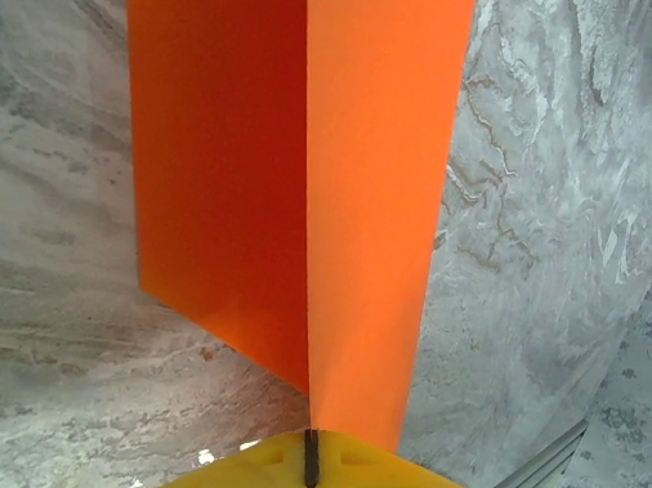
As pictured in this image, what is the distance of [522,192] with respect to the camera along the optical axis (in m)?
0.21

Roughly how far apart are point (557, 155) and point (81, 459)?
0.21m

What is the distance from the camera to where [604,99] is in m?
0.24

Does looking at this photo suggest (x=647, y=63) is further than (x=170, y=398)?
Yes

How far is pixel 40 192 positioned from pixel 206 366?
5.8cm

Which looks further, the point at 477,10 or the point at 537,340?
the point at 537,340

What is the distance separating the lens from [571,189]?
25.3 centimetres

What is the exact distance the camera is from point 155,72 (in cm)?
7.9

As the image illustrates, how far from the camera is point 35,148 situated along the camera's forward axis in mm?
76

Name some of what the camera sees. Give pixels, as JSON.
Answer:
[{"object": "paper", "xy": [374, 155]}]

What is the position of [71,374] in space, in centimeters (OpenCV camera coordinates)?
(-4.9, 2.5, 9.4)

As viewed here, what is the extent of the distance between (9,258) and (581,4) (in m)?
0.20

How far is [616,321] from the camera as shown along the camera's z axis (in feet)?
1.55

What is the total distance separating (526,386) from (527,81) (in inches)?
8.96

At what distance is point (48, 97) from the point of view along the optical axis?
7.5 cm

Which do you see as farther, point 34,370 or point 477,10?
point 477,10

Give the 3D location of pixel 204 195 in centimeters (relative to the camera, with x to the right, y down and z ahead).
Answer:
(-2.0, -0.8, 8.2)

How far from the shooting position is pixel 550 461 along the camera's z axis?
1.716ft
